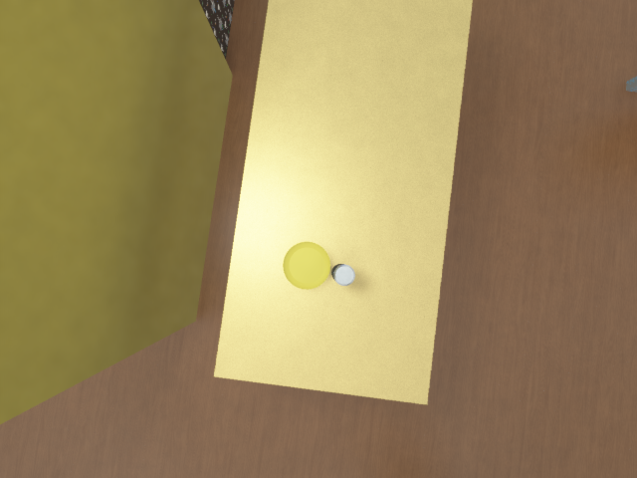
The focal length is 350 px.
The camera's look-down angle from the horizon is 87 deg.
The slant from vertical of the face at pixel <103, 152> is 0 deg.
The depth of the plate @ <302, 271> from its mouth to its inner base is 1.1 cm.
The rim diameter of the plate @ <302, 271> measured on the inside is 13.2 cm.
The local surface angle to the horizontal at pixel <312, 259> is 0 deg.
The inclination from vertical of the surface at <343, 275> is 90 deg.
